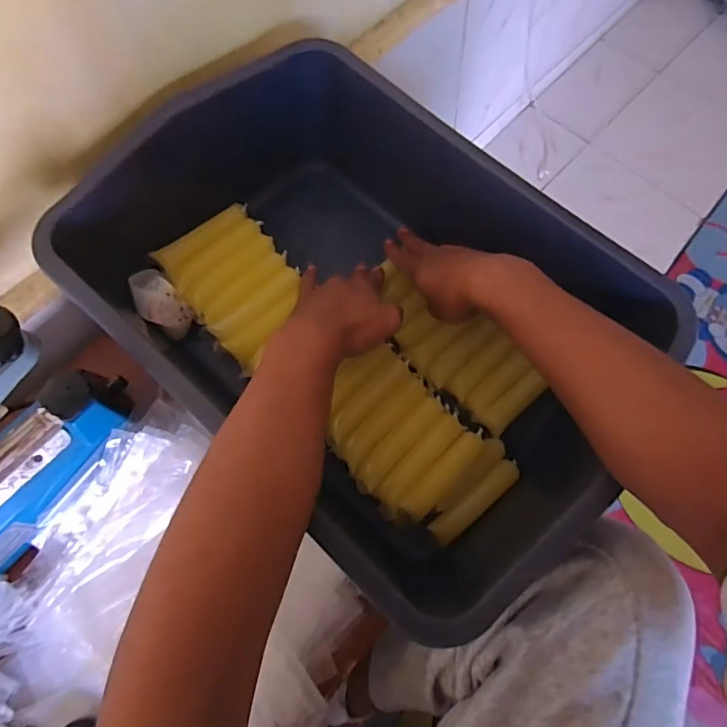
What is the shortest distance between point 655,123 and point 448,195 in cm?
96.0

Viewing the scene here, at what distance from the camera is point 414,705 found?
1.738 feet

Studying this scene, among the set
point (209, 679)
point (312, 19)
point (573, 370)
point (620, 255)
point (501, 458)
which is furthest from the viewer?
point (312, 19)

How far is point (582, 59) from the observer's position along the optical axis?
1.148 meters

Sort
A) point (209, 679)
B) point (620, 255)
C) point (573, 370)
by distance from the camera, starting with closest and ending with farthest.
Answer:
point (209, 679), point (573, 370), point (620, 255)

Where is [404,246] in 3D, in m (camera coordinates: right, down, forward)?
(0.046, -0.132, 0.550)

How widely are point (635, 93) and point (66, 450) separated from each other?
1396 mm

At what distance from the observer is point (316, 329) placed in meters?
0.380

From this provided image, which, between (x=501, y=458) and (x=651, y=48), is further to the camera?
(x=651, y=48)

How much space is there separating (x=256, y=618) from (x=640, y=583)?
0.280 meters

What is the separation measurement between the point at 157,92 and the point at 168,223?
12.6 centimetres

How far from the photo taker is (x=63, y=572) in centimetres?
43.7

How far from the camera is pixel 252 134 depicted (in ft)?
1.750

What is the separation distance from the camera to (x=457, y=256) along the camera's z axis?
1.412ft

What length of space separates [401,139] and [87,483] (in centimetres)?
46.0

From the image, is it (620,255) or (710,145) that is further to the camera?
(710,145)

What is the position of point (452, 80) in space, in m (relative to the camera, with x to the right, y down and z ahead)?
(0.148, -0.467, 0.806)

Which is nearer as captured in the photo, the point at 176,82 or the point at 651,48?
the point at 176,82

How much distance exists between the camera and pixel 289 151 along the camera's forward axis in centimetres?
56.2

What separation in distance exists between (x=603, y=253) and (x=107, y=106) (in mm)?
478

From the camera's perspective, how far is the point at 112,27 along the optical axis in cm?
41.8

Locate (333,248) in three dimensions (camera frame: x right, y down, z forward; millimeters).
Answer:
(-37, -145, 616)

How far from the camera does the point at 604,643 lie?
357 mm
